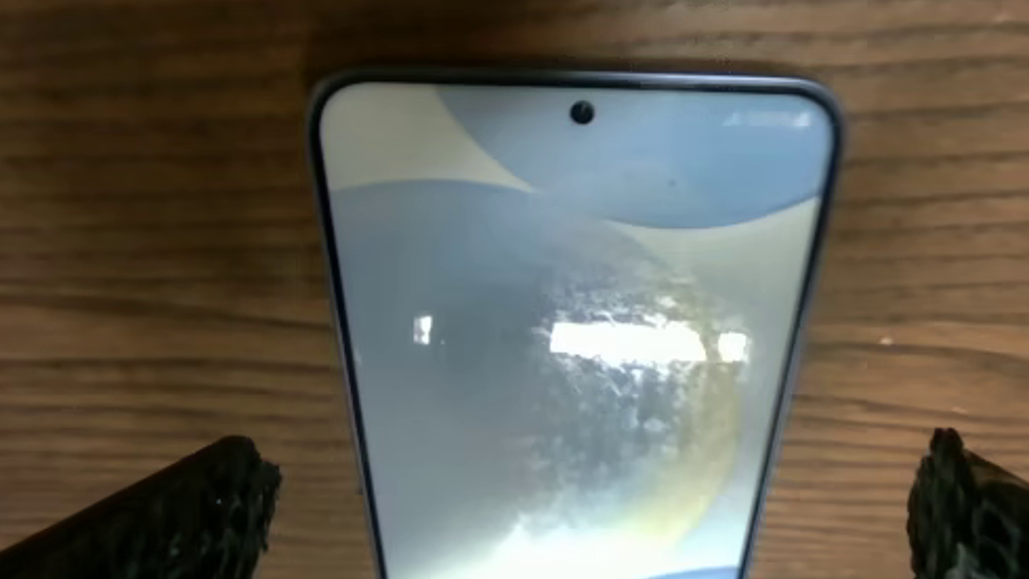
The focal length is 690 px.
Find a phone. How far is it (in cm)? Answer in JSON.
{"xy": [572, 212], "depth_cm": 10.1}
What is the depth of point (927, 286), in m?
0.12
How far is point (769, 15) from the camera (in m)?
0.10
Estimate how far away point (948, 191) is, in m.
0.11
